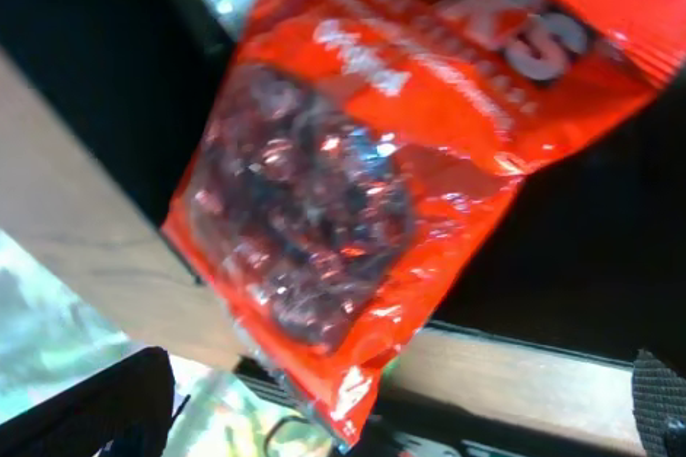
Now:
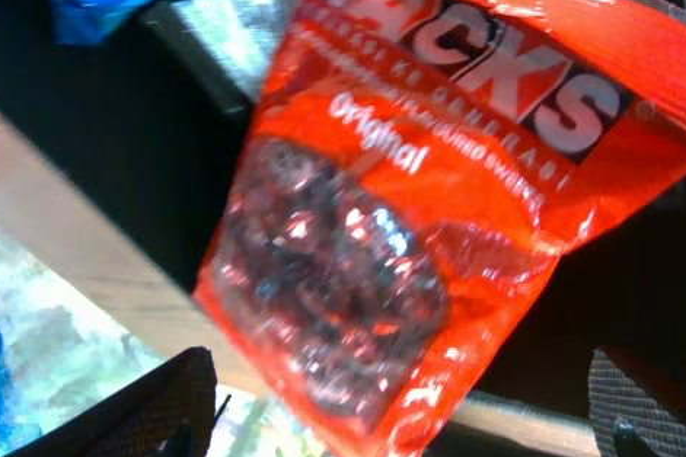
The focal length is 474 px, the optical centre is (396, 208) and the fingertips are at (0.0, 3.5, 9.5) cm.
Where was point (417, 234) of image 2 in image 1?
[391, 156]
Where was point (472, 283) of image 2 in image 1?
[440, 203]
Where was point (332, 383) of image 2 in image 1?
[299, 306]
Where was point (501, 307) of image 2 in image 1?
[467, 226]
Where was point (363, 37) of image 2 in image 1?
out of view
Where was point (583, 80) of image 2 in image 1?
[553, 18]
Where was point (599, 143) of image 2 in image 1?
[563, 73]
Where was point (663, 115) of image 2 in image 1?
[621, 52]
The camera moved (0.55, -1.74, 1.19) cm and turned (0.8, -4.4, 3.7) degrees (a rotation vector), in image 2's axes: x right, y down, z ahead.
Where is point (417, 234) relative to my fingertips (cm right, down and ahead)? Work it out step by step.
Match in image 1: (391, 156)
Lens distortion: small
With the camera's turn undone = (391, 156) rotated by (-0.8, 4.4, -3.7) degrees = (424, 162)
Parallax in y = 162 - 234 = -72 px
Pixels from centre = 162 - 208 = -46 px
Depth = (focal length * move down - pixels from centre * move ahead) / parallax = (474 * (-1.74) - (-46) * 1.19) / (-72) = (-824.76 - (-54.74)) / (-72) = -770.02 / (-72) = 10.7 cm
Right of the camera = (x - centre x) * depth / focal length = (417 - 396) * 10.7 / 474 = 0.5 cm
Down from the camera = (y - centre y) * depth / focal length = (234 - 208) * 10.7 / 474 = 0.6 cm
From the fingertips = (right, down, depth) - fingertips = (0.5, 0.6, 10.7) - (0.0, 3.5, 9.5) = (0.5, -2.9, 1.2) cm
Between the fingers? no
